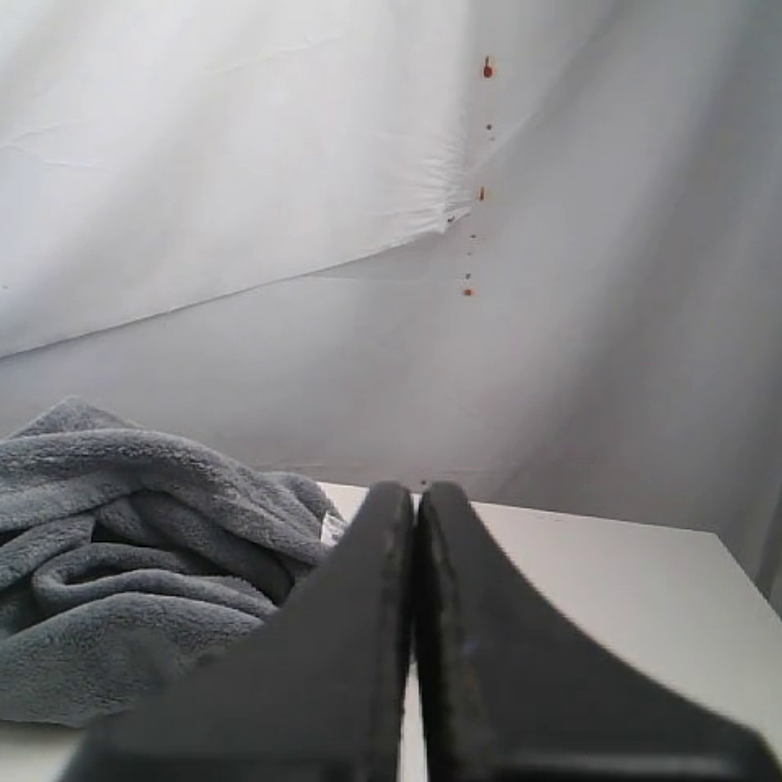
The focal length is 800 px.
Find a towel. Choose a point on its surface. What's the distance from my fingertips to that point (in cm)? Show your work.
Where the fingertips would meet: pixel (415, 582), depth: about 12.0 cm
Towel: pixel (88, 554), depth: about 43.6 cm
Forward = object depth - fingertip depth = 43.6 - 12.0 = 31.6 cm
Right of the fingertips: about -17.2 cm
Down from the fingertips: about 7.3 cm
Distance = sqrt(forward^2 + right^2 + down^2) = sqrt(31.6^2 + (-17.2)^2 + 7.3^2) = 36.7 cm
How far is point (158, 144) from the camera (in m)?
0.91
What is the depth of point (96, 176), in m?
0.91
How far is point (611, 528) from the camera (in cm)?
71.5
